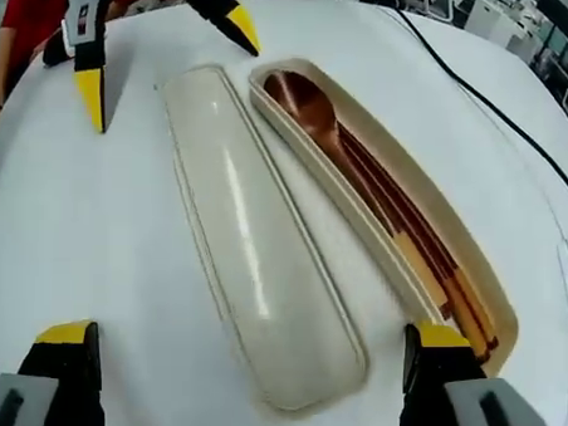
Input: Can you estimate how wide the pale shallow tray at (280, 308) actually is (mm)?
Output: 55 millimeters
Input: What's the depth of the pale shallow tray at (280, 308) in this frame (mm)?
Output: 118 millimeters
